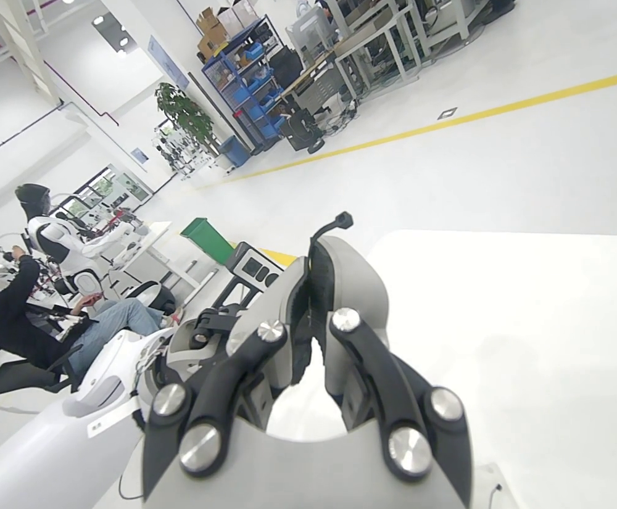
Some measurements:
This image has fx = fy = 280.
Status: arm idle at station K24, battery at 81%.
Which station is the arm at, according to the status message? Station K24
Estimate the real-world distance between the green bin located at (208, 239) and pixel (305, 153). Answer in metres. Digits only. 1.84
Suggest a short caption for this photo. Robot gripper in a bright workshop
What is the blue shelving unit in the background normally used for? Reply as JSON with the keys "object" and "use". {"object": "blue shelving unit", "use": "storing boxes, parts and supplies"}
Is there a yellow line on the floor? Yes, a yellow line runs across the pale floor.
